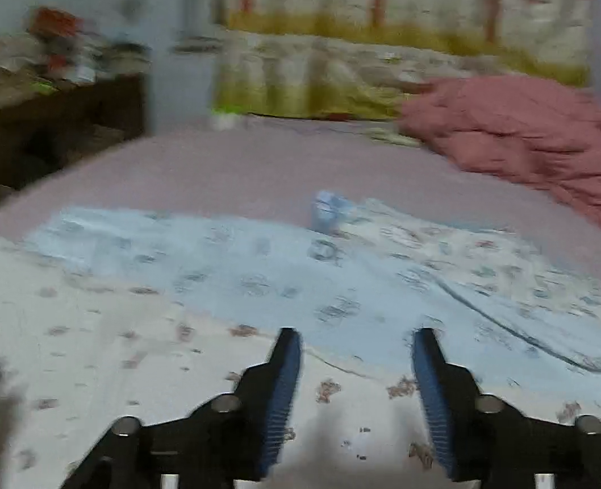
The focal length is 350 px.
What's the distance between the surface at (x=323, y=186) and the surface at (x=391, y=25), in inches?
roughly 32.3 in
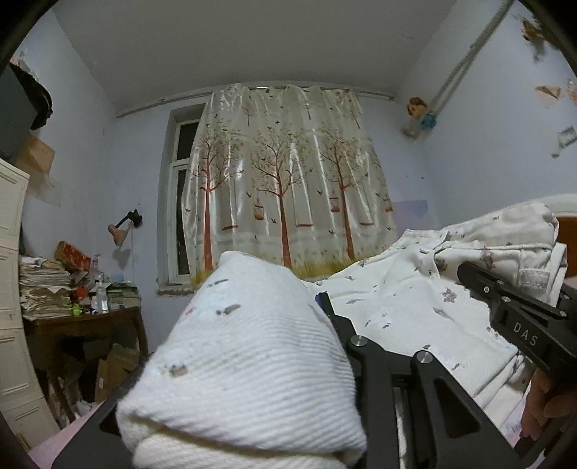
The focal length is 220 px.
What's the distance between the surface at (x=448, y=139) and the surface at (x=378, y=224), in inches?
roughly 38.3 in
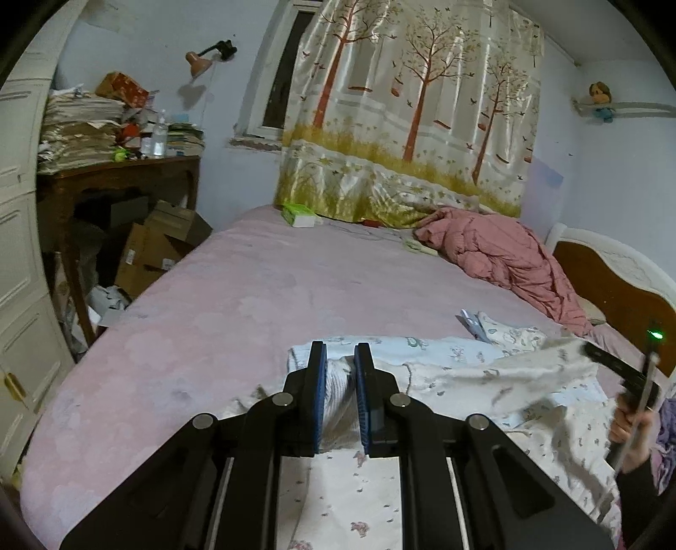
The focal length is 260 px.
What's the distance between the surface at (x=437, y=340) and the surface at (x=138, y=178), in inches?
roughly 43.0 in
